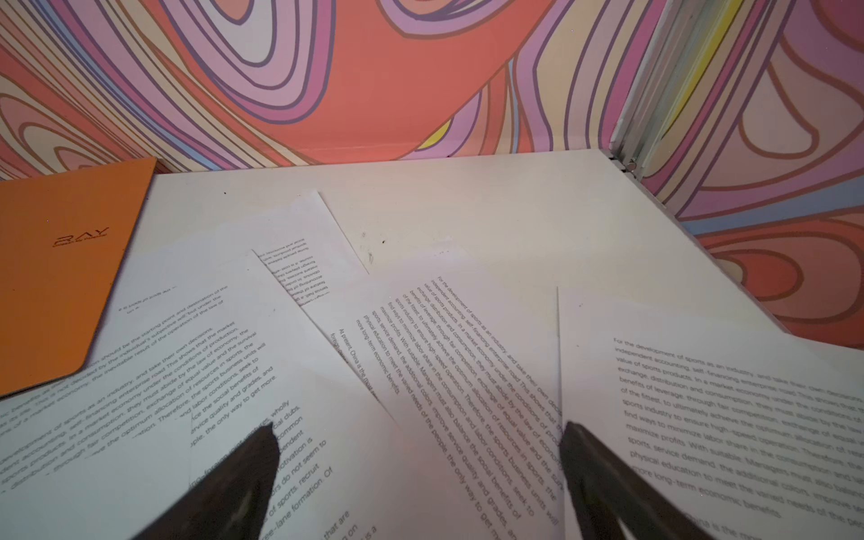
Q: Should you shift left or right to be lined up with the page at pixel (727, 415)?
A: right
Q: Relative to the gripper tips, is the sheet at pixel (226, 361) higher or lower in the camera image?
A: higher
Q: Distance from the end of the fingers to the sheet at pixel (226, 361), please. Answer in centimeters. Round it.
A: about 16 cm
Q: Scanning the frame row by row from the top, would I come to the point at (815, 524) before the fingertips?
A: no
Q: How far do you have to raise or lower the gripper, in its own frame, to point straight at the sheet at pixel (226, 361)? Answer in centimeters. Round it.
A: 5 cm down
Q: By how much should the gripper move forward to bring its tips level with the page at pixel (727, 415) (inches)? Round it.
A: about 2 in
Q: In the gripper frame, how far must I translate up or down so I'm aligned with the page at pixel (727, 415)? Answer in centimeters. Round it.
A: 5 cm down
